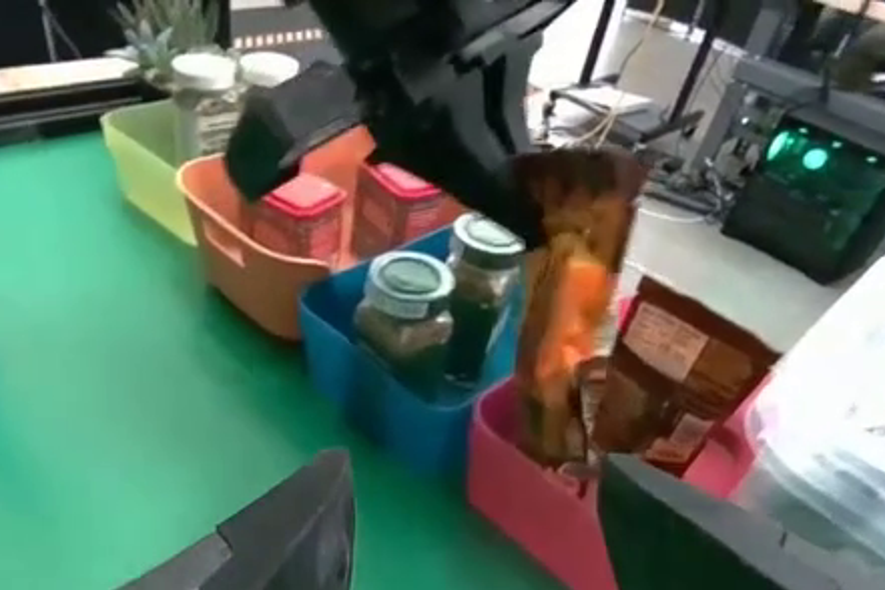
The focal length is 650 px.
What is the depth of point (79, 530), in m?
0.32
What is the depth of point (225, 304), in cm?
46.9
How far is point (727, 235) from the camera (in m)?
2.52
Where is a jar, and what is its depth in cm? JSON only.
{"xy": [402, 312], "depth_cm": 32.9}
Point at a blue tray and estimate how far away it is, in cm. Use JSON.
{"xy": [410, 424], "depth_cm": 35.4}
